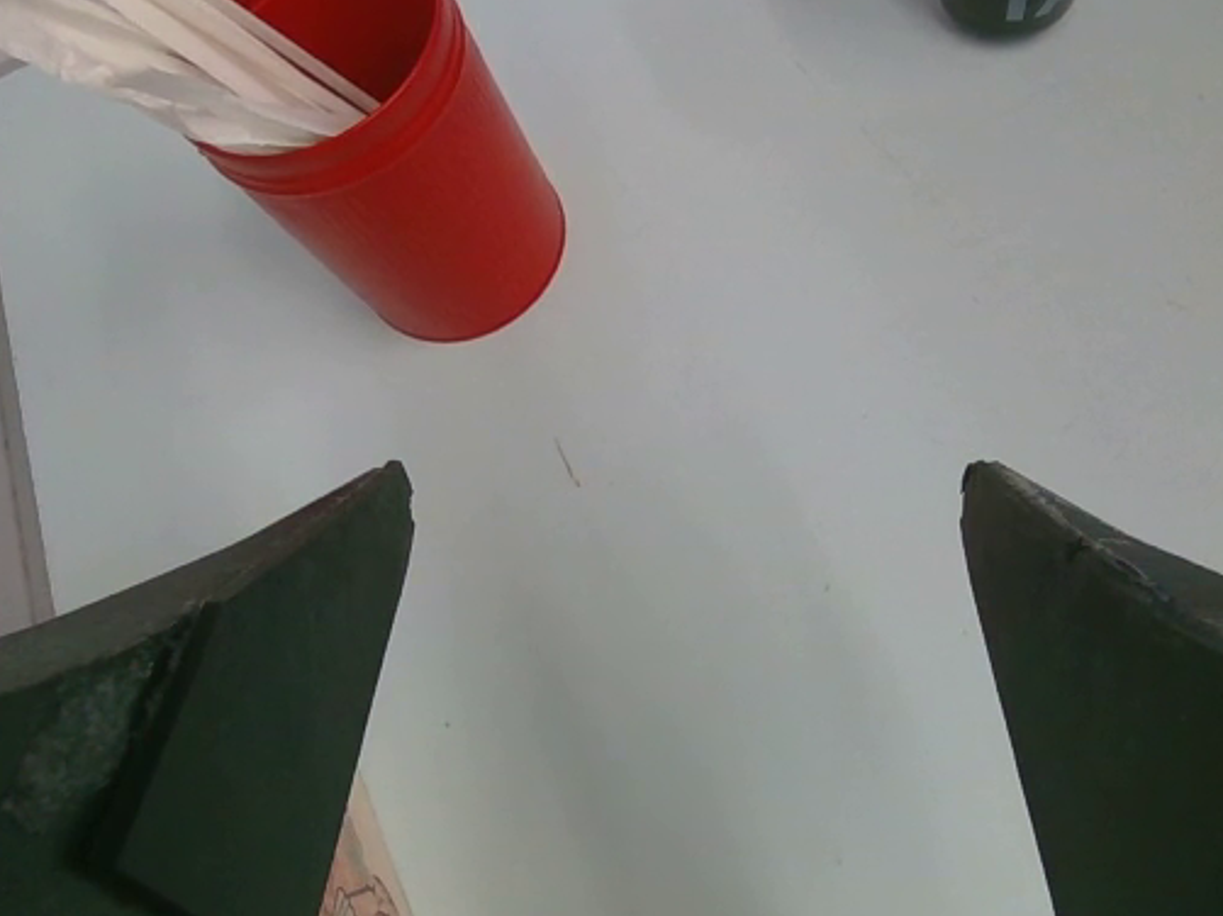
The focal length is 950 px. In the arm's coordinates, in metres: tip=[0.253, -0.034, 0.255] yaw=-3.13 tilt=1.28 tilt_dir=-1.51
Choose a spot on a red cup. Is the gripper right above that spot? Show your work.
Red cup: pixel (427, 205)
Where the gripper would land: (799, 664)
Gap right in the image ≈ -0.124 m
Gap up in the image ≈ 0.157 m
Image right, in the arm's axes = (cos(yaw), sin(yaw)) = (cos(-3.13), sin(-3.13)) = (-1.000, -0.012)
Image up, in the arm's axes = (-sin(yaw), cos(yaw)) = (0.012, -1.000)
Move = gap right × image right + gap up × image up = -0.124 × (-1.000, -0.012) + 0.157 × (0.012, -1.000) = (0.126, -0.156) m
Goal = tip + move = (0.253, -0.034) + (0.126, -0.156) = (0.379, -0.190) m
Distance to move = √(0.126² + (-0.156)²) = 0.201 m
Lined up (within 0.02 m)? 0.201 ≥ 0.02, so no
